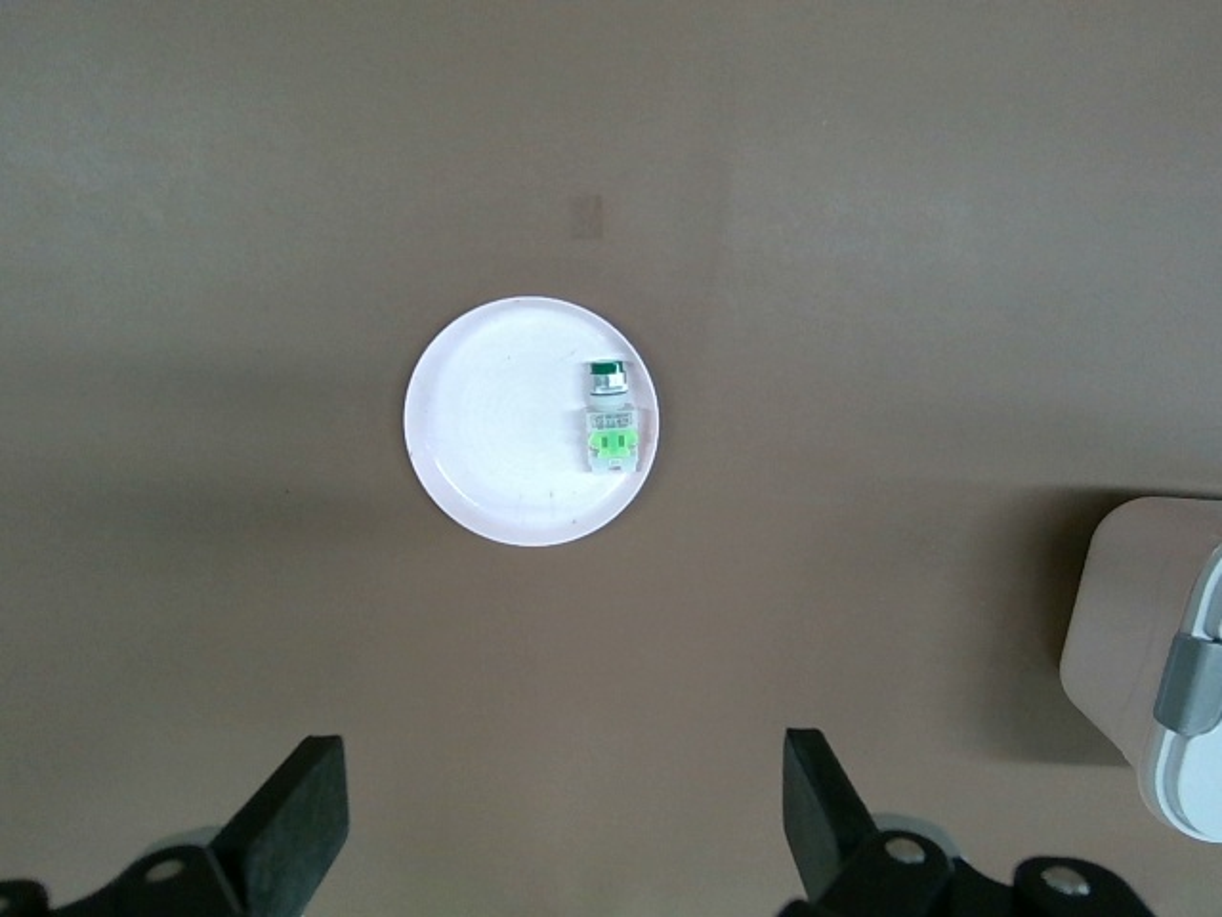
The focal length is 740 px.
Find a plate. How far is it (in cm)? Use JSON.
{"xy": [493, 409], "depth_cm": 54.9}
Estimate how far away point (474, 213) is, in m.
0.518
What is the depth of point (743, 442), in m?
0.570
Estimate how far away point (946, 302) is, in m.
0.555
